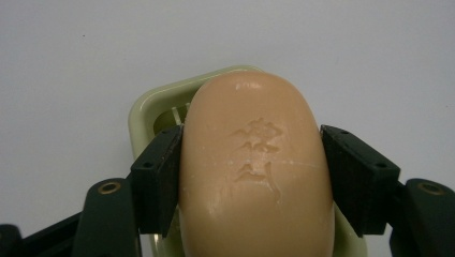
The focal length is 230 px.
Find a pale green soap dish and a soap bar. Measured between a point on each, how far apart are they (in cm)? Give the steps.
Pale green soap dish: pixel (160, 107), depth ≈ 13.7 cm
Soap bar: pixel (257, 200), depth ≈ 7.1 cm
Offset in the image plane ≈ 5.9 cm
Depth offset = 13.7 − 7.1 = 6.6 cm
Distance = √(offset in the image plane² + depth offset²) = √(5.9² + 6.6²) = 8.9 cm
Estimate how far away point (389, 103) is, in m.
0.165
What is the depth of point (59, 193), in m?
0.138
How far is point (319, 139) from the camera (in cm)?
9.0
